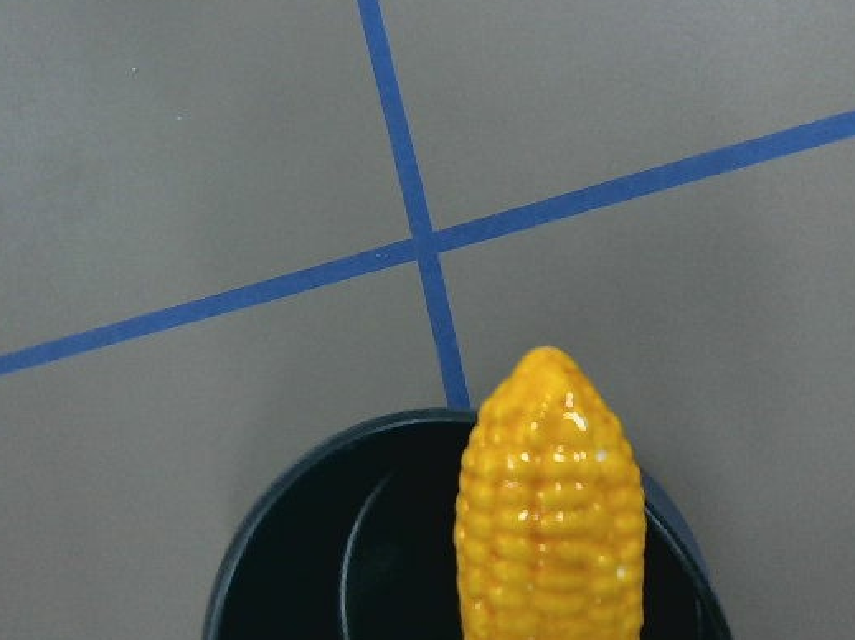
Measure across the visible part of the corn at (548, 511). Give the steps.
True size ≈ 3.6 cm
Endpoints: (456, 511), (642, 511)
Size in the image = 642 − 456 = 186 px
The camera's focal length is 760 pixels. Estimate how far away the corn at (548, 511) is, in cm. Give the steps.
Depth = focal length × true size ÷ size in the image = 760 × 3.6 ÷ 186 = 14.7 cm
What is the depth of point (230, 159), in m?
0.372
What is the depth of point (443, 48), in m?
0.348
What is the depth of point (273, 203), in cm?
36.4
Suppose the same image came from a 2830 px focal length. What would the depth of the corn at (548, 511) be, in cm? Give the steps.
Depth = focal length × true size ÷ size in the image = 2830 × 3.6 ÷ 186 = 54.8 cm
